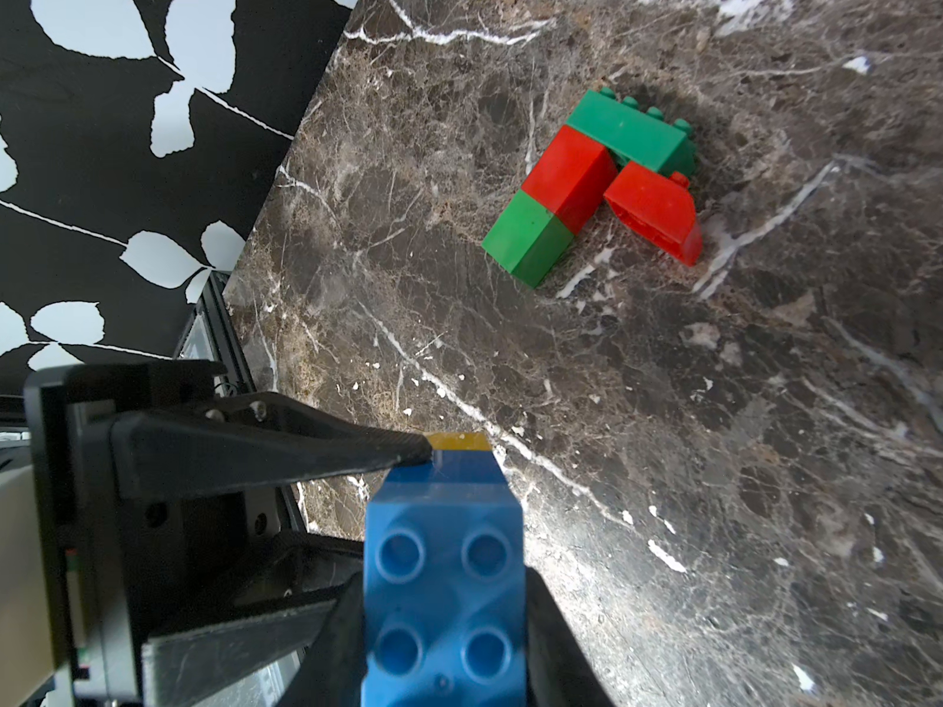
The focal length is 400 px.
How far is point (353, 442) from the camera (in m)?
0.117
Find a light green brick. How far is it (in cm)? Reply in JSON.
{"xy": [529, 235], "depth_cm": 22.9}
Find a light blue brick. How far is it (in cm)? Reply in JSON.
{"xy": [444, 611], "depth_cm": 7.8}
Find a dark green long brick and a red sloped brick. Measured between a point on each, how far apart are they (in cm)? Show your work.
Dark green long brick: at (630, 131), depth ≈ 20.0 cm
Red sloped brick: at (652, 208), depth ≈ 18.8 cm
Offset in the image plane ≈ 4.1 cm
Depth offset = 20.0 − 18.8 = 1.2 cm
Total distance = √(offset in the image plane² + depth offset²) = √(4.1² + 1.2²) = 4.3 cm
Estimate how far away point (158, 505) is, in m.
0.114
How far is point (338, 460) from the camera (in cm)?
11.0
